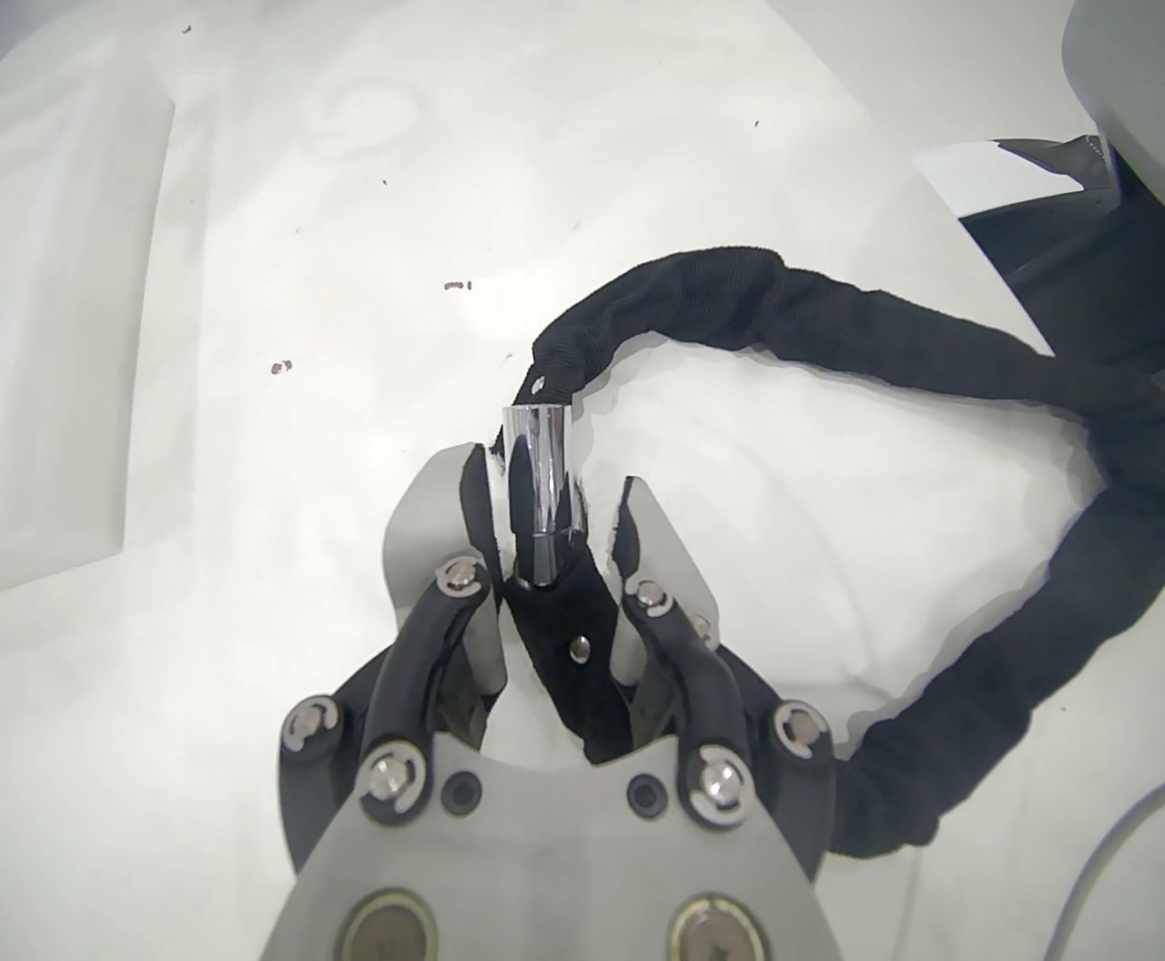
Q1. How wide is the shiny metal cylinder, for grasping purposes?
[a] 0.3 inches
[b] 0.8 inches
A1. [b]

Q2. The shiny metal cylinder — how long is it?
[a] 6.2 inches
[b] 1.9 inches
[c] 3.5 inches
[d] 1.1 inches
A2. [b]

Q3. Could you estimate how far the shiny metal cylinder is from the camera?
[a] 10.0 inches
[b] 4.6 inches
[c] 2.1 inches
A3. [b]

